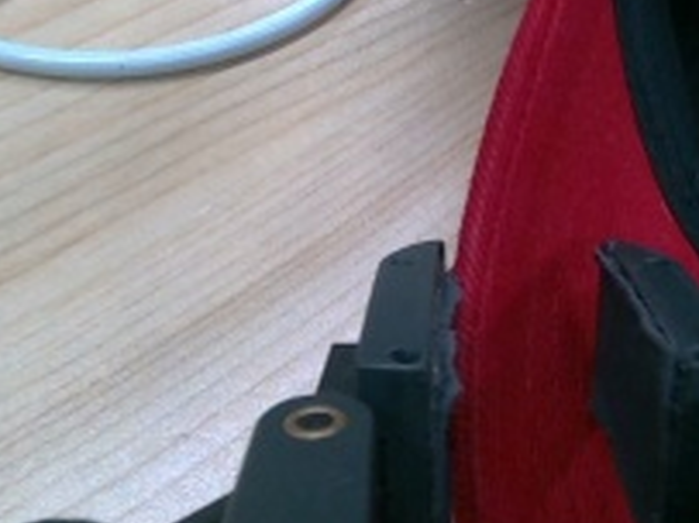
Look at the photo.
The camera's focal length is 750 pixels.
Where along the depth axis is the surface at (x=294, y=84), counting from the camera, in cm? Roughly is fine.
It's roughly 16 cm from the lens.

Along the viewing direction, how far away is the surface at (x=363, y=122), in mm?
Around 160 mm.

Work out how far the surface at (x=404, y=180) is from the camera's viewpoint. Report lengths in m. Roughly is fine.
Maybe 0.15 m.

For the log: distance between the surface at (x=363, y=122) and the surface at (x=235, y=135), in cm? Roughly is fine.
My estimate is 3 cm.

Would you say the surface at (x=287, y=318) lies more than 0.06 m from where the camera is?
Yes

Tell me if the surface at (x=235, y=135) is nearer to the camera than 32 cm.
Yes

